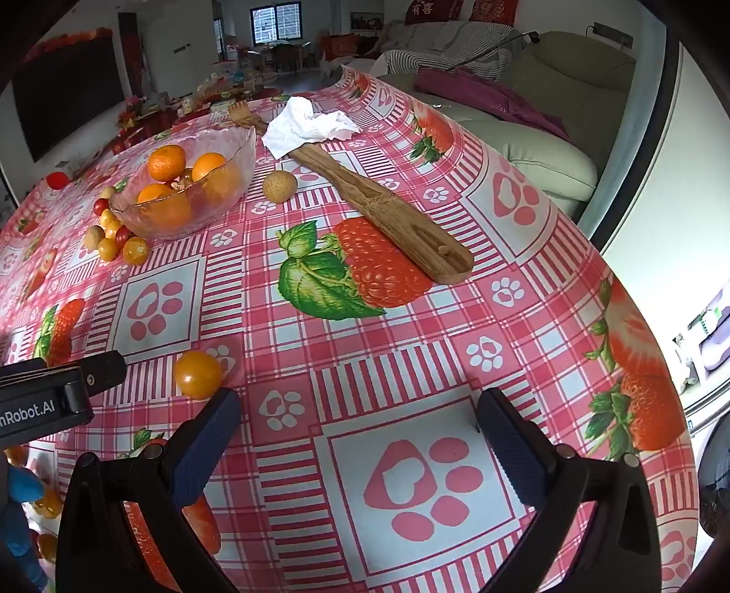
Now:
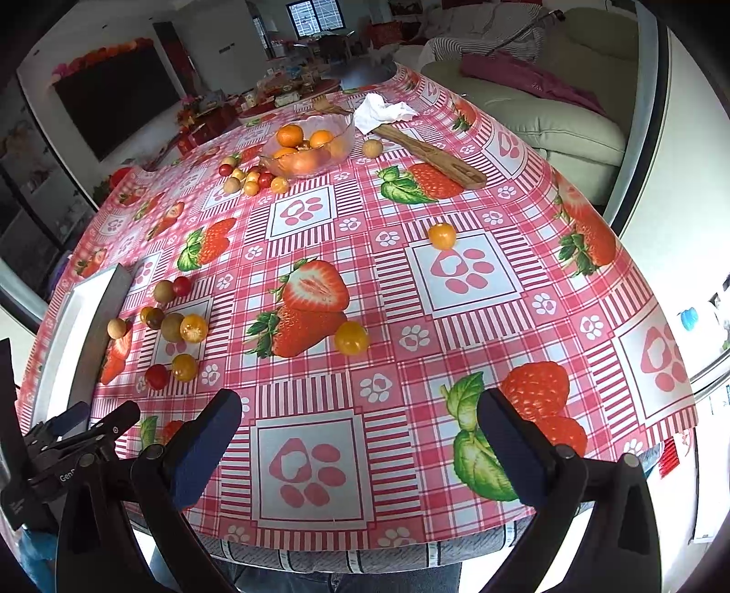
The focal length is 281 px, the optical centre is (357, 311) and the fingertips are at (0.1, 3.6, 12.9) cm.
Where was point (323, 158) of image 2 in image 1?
[201, 202]
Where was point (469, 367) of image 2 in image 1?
out of view
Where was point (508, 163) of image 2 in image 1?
[509, 232]
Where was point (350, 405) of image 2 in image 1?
out of view
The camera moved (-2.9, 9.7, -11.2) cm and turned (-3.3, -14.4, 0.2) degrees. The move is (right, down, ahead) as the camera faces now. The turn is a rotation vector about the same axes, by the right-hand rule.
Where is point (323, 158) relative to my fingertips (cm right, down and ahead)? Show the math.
Match in image 1: (201, 202)
Lens distortion: too large to triangulate
Depth by eye ≈ 28.2 cm
Right of the camera ≈ -3.9 cm
Down from the camera ≈ -17.4 cm
From the fingertips = (right, down, depth) − fingertips = (-3.9, -17.4, 28.2) − (0.1, 3.6, 12.9) = (-4.0, -21.0, 15.3) cm
Is that point where the fingertips would close? no
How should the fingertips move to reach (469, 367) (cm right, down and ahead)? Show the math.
Match in image 1: out of view, so can't triangulate
Depth by eye ≈ 15.9 cm
Right of the camera ≈ 6.8 cm
Down from the camera ≈ 3.4 cm
From the fingertips = (right, down, depth) − fingertips = (6.8, 3.4, 15.9) − (0.1, 3.6, 12.9) = (6.7, -0.2, 3.0) cm
Is that point where the fingertips would close? no
